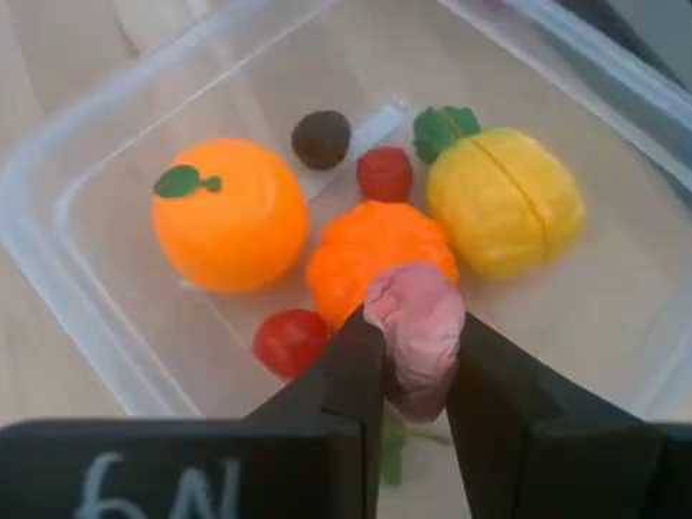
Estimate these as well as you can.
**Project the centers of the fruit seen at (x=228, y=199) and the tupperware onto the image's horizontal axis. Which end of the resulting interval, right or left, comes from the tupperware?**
Right.

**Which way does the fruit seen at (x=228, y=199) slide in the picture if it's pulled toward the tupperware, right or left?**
Right.

